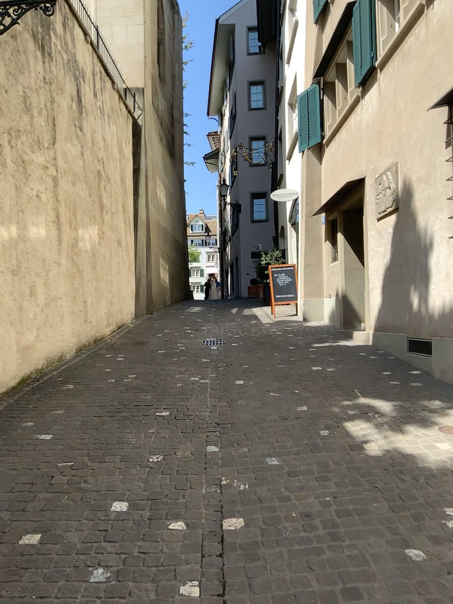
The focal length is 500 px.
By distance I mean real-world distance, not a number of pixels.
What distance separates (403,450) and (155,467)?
5.70ft

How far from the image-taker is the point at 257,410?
4535 millimetres

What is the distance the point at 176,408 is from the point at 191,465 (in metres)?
1.22

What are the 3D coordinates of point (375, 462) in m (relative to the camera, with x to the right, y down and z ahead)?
(0.99, 1.09, 3.37)

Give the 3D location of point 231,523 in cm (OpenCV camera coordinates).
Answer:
(2, 120, 270)

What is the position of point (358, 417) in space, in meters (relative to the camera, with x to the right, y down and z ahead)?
(1.11, 0.99, 4.25)

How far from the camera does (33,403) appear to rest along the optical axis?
4.79 m

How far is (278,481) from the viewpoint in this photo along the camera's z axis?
124 inches

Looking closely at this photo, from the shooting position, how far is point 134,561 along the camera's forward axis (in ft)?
7.84

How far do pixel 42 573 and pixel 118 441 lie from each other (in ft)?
5.13

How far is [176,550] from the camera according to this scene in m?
2.49

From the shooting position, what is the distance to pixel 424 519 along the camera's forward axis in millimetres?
2670

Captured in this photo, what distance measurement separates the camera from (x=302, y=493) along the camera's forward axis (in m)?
3.00

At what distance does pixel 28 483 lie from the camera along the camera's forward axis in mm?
3154

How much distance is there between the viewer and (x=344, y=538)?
252cm
